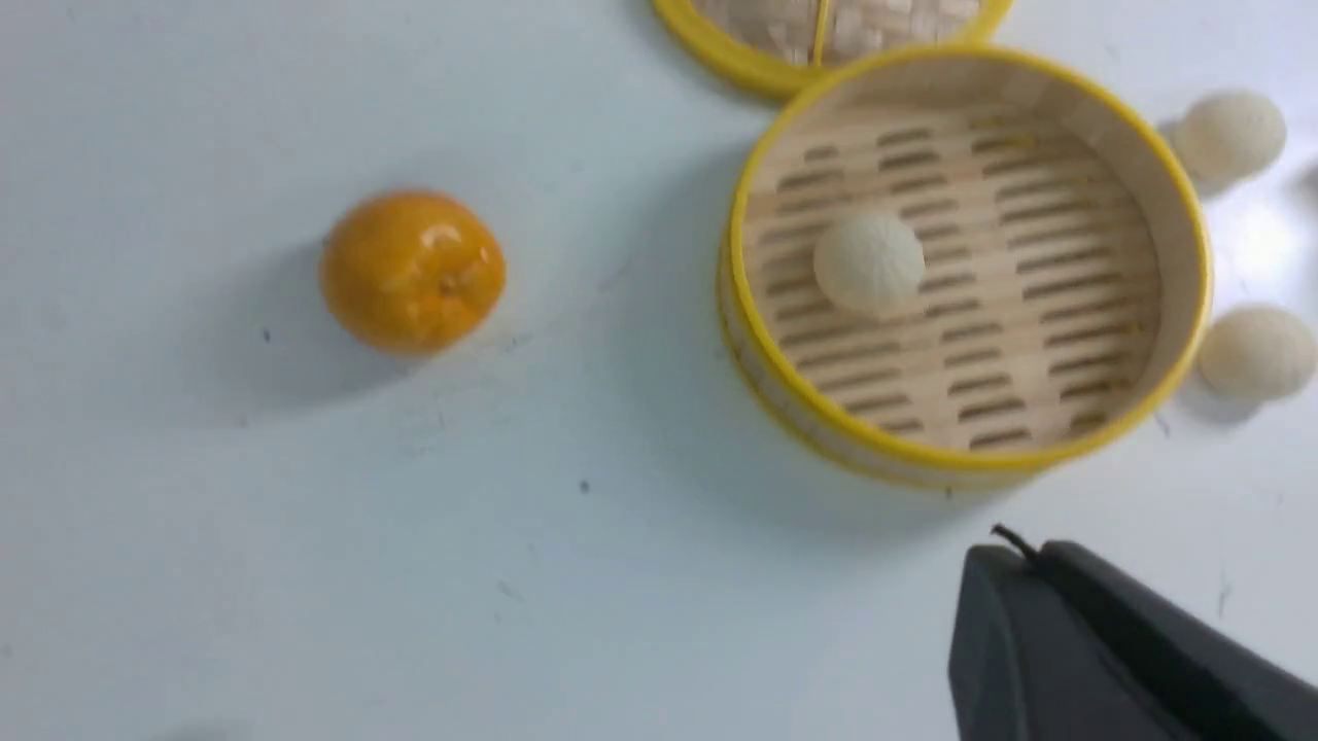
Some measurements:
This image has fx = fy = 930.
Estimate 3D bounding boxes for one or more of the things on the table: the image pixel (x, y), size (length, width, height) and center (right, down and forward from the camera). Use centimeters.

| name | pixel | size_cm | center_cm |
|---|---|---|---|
| orange fruit | [412, 273] | [7.4, 6.6, 7.3] | [-11.1, -3.8, 43.7] |
| yellow bamboo steamer basket | [1065, 294] | [20.8, 20.3, 7.1] | [13.6, -4.4, 44.8] |

